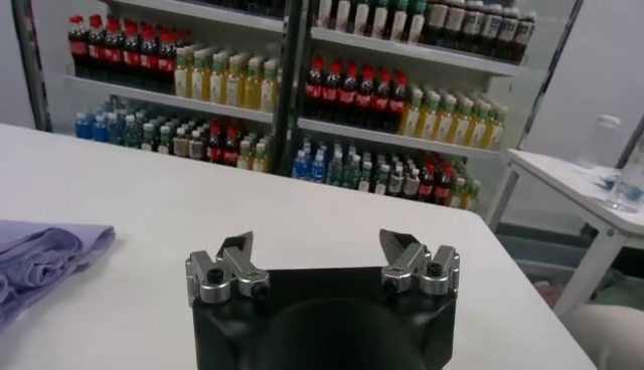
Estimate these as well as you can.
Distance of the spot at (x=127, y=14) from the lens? Its depth is about 1576mm.
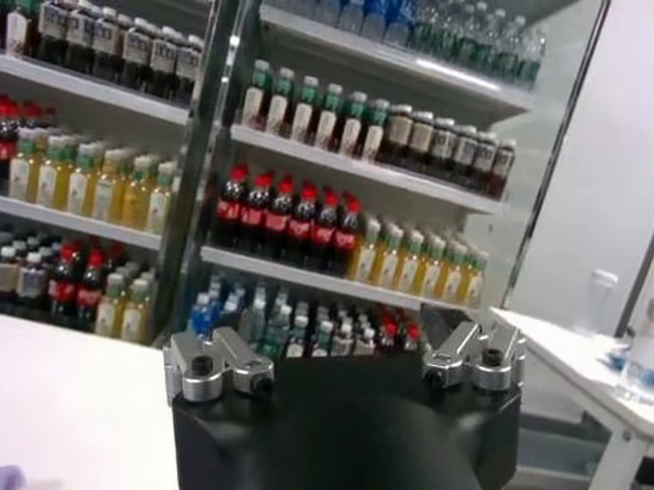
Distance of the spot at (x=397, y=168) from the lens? Its depth is about 1351mm.
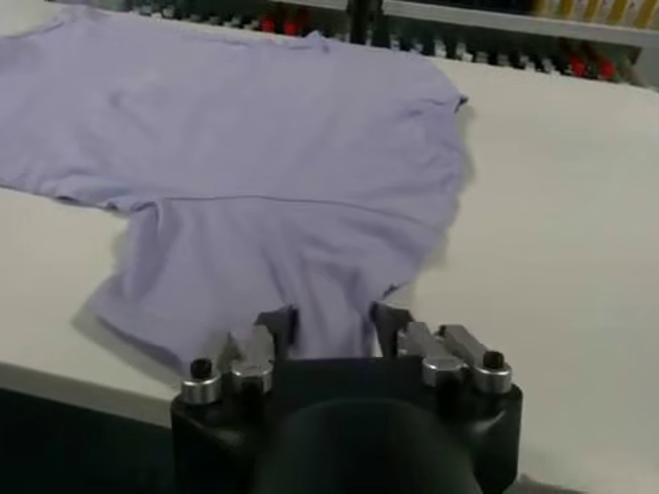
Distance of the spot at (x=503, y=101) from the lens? Its depth is about 449mm.
